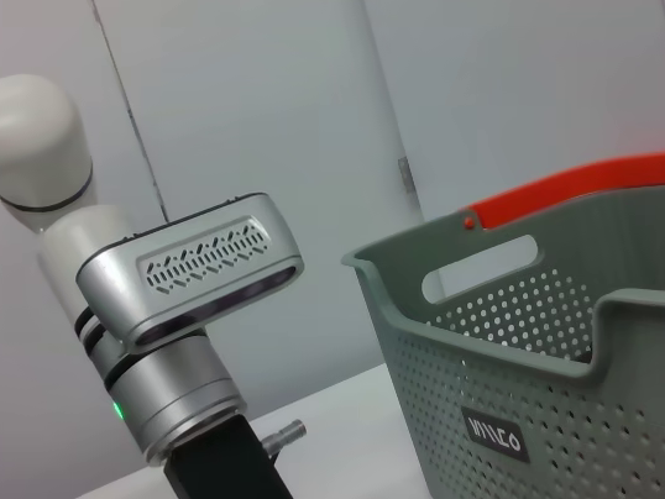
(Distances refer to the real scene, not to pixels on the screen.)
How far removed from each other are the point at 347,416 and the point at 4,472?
0.406 metres

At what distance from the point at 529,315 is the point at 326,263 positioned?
360mm

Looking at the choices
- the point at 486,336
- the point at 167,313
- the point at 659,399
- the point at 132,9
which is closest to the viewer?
the point at 659,399

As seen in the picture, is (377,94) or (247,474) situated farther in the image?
(377,94)

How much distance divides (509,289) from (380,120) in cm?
38.3

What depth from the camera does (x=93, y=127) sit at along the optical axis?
2.810 feet

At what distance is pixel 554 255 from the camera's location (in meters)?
0.621

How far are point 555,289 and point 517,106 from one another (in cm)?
19.9

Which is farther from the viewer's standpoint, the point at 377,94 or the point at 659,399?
the point at 377,94

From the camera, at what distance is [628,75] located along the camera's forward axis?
1.963 ft

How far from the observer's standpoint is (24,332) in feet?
2.795

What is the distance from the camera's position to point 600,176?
2.018ft

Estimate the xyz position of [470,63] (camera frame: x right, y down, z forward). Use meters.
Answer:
(0.140, -0.189, 0.765)

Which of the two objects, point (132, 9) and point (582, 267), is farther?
point (132, 9)

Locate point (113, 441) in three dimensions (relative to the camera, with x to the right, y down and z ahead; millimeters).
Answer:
(-258, 226, 884)

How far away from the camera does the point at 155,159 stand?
87.5 centimetres

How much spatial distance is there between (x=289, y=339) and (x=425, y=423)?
44.4 cm

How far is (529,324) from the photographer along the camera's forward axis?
0.615 meters

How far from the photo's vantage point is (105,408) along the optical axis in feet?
2.879

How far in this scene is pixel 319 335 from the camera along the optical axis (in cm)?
93.6

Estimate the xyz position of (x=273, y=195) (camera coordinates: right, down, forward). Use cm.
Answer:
(-7.2, -6.6, 91.2)

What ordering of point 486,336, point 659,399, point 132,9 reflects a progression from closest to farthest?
point 659,399
point 486,336
point 132,9

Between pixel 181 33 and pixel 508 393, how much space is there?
64.6cm
